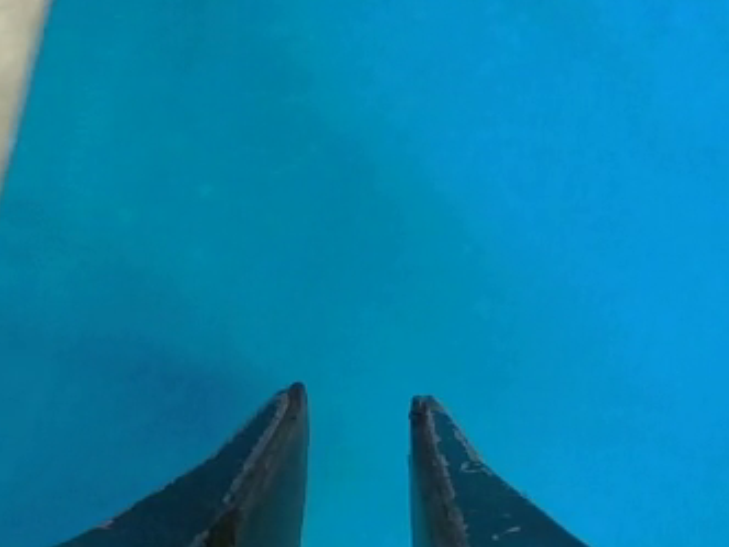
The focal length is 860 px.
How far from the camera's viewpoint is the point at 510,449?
0.28 meters

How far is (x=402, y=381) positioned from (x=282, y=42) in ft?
0.34

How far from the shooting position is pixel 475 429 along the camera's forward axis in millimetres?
272

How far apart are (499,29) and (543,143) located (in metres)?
0.04

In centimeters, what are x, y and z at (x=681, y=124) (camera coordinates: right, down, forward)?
(11.1, -5.2, 29.7)

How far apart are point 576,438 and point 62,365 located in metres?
0.18

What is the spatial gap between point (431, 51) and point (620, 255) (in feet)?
0.34

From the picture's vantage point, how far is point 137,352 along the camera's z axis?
0.21 meters

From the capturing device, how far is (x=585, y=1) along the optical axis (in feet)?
0.87

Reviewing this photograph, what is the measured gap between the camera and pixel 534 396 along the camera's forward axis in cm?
28.2

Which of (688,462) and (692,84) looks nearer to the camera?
(692,84)

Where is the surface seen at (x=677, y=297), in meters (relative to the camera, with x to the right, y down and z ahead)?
(0.115, 0.009, 0.312)

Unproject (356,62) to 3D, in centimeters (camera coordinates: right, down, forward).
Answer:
(-0.2, -5.5, 22.9)

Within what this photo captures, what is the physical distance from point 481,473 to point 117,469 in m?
0.13

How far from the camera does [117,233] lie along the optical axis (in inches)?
8.03

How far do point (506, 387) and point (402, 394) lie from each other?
0.04 meters

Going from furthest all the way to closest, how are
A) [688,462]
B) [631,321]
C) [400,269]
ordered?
[688,462] > [631,321] > [400,269]

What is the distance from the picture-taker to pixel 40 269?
0.642 ft

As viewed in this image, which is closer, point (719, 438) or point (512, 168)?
point (512, 168)

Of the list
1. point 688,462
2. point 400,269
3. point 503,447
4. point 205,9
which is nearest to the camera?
point 205,9

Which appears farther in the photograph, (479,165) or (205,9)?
(479,165)

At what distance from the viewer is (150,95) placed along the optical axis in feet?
0.67

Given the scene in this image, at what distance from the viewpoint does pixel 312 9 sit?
0.723 feet
